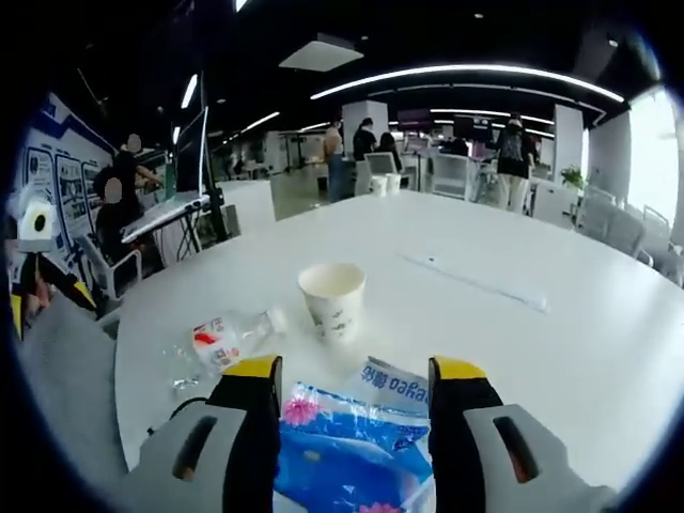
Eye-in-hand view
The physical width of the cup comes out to 5.8 centimeters.
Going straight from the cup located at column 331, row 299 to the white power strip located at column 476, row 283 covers 26.7 centimeters.
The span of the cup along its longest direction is 9.4 centimeters.
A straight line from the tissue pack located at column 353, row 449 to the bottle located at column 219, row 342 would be 17.0 centimeters long.
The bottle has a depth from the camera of 19.8 centimeters.
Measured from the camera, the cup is 21.5 centimeters away.
